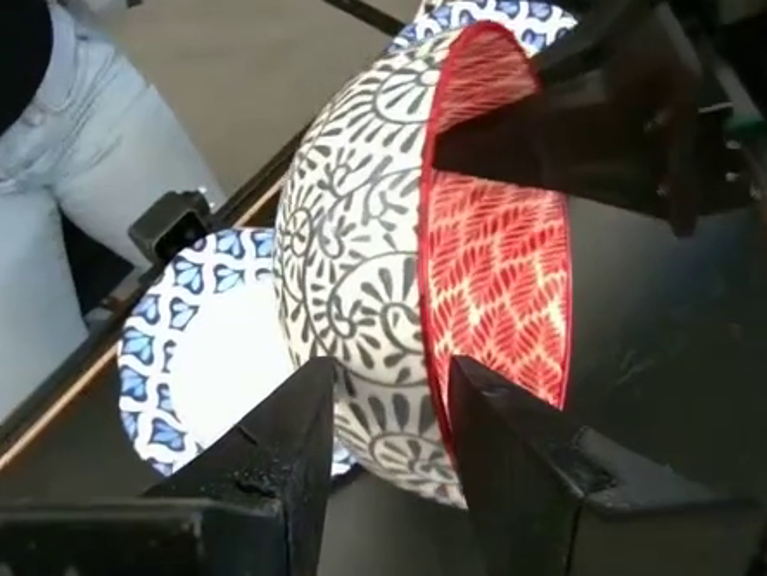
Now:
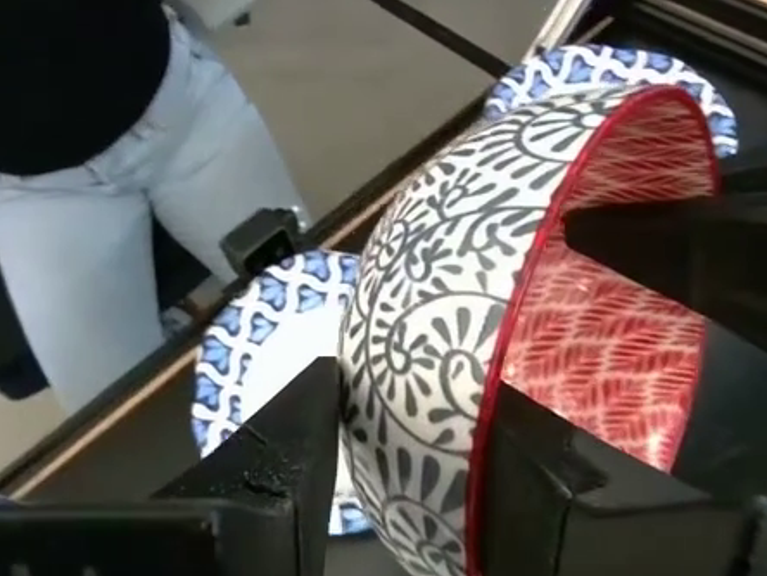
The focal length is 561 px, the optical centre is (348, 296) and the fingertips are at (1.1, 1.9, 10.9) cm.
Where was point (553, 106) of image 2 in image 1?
[393, 69]
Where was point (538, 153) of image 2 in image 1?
[397, 118]
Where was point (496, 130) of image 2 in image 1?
[353, 104]
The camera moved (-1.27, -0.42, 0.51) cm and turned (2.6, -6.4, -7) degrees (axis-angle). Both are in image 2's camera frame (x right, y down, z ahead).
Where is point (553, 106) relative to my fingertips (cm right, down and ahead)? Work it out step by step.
Same point in image 1: (393, 69)
Lens distortion: small
Without the rotation = (393, 69) rotated by (-2.6, 6.4, 7) degrees = (481, 105)
Shift in x = 481 − 553 = -72 px
Pixels from centre = 481 − 348 = 133 px
Depth = (focal length × move right − pixels from centre × move ahead) / shift = (561 × (-1.27) − 133 × 0.51) / (-72) = (-712.47 − 67.83) / (-72) = -780.3 / (-72) = 10.8 cm
Right of the camera = (x − centre x) × depth / focal length = (553 − 348) × 10.8 / 561 = 3.9 cm
Down from the camera = (y − centre y) × depth / focal length = (106 − 296) × 10.8 / 561 = -3.7 cm
Offset = (right, down, depth) − fingertips = (3.9, -3.7, 10.8) − (1.1, 1.9, 10.9) = (2.8, -5.6, -0.1) cm
Would closing now pinch that exact spot? no
